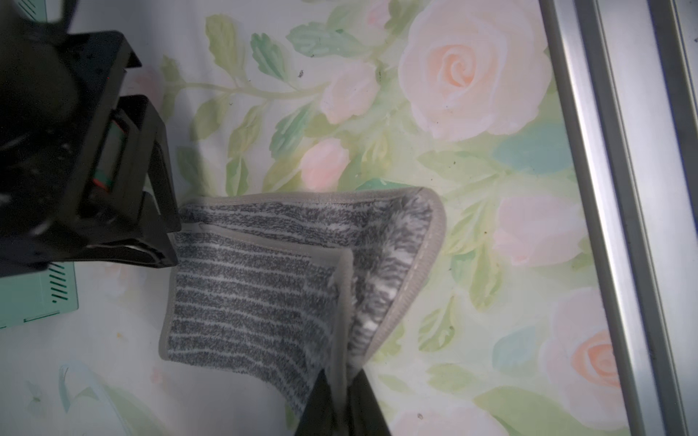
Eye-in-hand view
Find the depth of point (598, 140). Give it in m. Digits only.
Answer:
0.139
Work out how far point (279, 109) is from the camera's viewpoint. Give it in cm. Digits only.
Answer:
19.0
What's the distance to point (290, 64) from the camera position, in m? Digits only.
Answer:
0.186
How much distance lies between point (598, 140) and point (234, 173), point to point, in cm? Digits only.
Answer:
24.6
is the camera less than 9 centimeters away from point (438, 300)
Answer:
no
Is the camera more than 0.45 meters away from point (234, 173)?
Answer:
no
